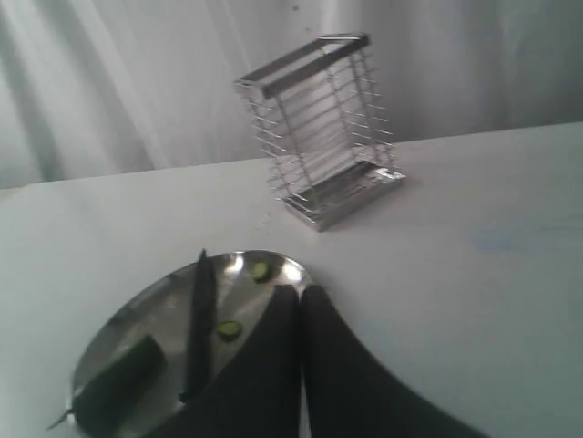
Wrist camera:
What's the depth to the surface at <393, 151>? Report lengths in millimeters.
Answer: 729 millimeters from the camera.
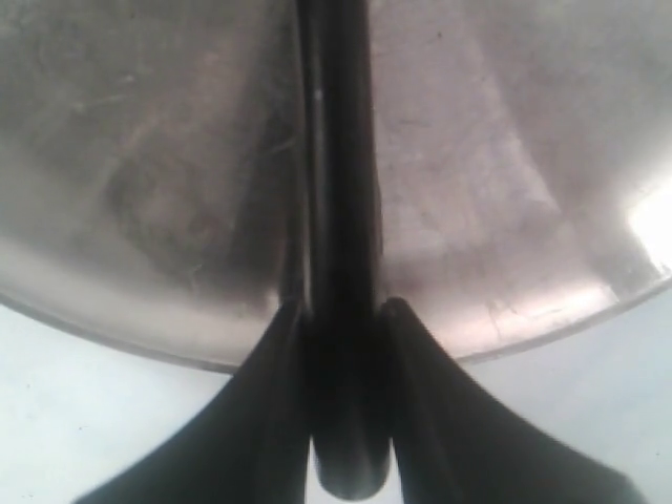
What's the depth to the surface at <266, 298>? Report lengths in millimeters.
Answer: 127 millimeters from the camera.
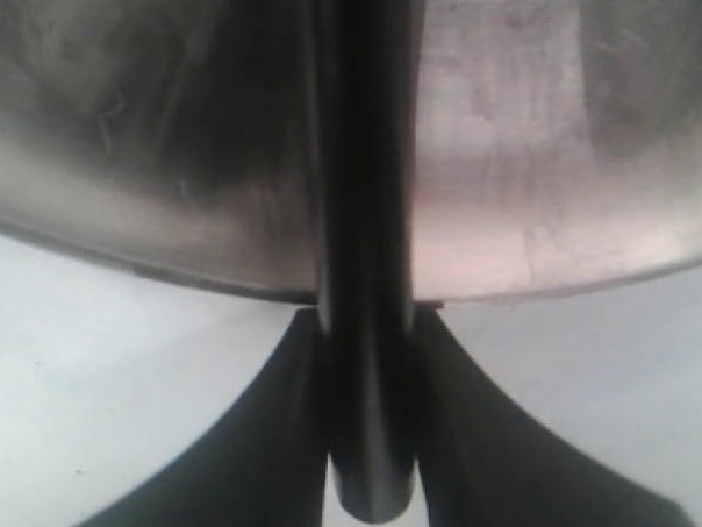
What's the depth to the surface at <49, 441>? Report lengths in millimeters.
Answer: 145 millimeters from the camera.
